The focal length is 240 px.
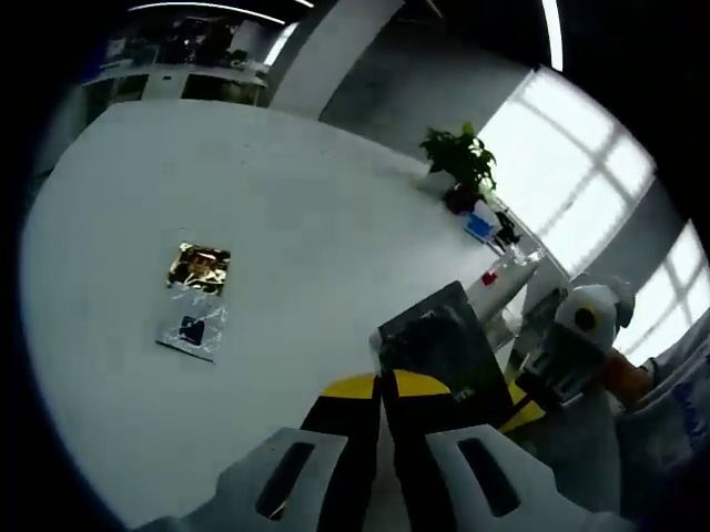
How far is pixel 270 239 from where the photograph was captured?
273 mm

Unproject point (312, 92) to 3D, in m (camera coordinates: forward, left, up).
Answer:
(1.989, 0.740, 2.022)

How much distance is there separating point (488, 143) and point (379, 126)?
52.39 inches

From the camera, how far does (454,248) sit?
2.028 ft

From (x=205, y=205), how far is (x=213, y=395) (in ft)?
0.788

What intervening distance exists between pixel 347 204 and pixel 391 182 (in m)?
0.354

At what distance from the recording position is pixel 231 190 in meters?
0.291

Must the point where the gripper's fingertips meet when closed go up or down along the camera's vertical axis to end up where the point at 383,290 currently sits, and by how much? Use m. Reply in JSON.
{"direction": "up", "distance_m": 0.025}

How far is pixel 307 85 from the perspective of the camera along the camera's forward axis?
1.872 m

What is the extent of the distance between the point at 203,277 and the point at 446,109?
108.03 inches

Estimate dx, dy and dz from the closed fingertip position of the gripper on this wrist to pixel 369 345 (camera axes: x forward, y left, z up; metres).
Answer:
(0.121, 0.006, -0.028)

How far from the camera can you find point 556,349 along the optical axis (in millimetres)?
184

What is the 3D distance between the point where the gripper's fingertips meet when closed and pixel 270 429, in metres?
0.104

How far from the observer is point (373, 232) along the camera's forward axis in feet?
1.407

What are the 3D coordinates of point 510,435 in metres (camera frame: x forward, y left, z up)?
(0.137, -0.110, -0.135)

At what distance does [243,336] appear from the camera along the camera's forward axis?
0.175m

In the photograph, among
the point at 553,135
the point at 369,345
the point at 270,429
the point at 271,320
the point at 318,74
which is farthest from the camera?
the point at 318,74

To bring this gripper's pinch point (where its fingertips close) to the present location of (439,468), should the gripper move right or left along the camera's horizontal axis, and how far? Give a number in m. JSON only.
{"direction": "right", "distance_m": 0.018}

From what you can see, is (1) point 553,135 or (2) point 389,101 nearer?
(1) point 553,135

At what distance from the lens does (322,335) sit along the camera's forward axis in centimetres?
22.4

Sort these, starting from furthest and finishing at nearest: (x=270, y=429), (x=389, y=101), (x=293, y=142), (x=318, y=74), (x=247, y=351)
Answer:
(x=389, y=101), (x=318, y=74), (x=293, y=142), (x=247, y=351), (x=270, y=429)

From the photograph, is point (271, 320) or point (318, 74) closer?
point (271, 320)

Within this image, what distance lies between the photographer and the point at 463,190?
985mm

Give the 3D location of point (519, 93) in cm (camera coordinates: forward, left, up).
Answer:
(159.0, -149.4, 189.2)

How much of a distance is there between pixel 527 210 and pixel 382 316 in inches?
90.43

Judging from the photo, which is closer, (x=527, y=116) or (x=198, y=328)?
(x=198, y=328)

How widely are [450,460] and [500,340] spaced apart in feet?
0.582
